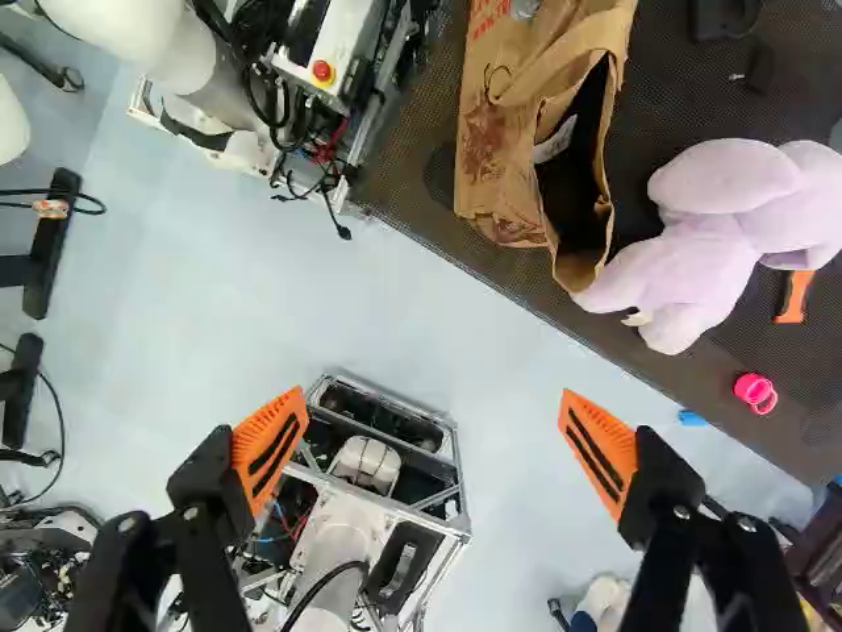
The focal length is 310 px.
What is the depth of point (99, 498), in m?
1.390
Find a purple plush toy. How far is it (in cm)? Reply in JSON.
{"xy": [741, 203], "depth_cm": 33.9}
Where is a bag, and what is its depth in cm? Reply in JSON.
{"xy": [542, 78], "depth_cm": 21.6}
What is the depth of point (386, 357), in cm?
123.8
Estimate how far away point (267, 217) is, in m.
1.098
